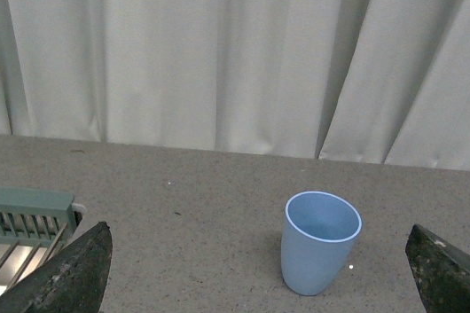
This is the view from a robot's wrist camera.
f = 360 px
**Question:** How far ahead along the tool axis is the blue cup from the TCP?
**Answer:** about 183 mm

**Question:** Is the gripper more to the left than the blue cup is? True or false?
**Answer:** true

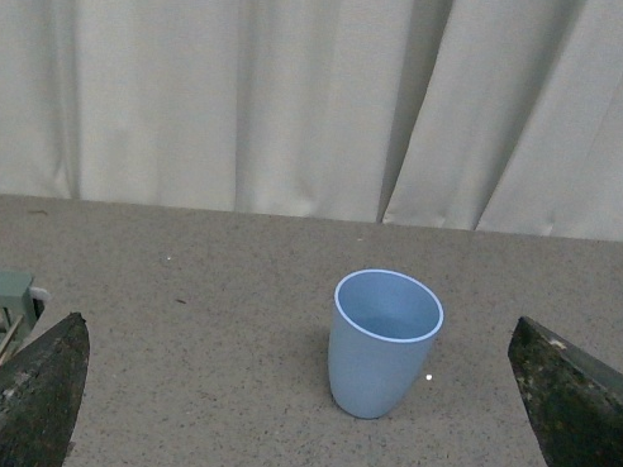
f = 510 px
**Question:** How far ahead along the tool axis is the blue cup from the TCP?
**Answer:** about 183 mm

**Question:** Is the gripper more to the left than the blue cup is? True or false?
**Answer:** true

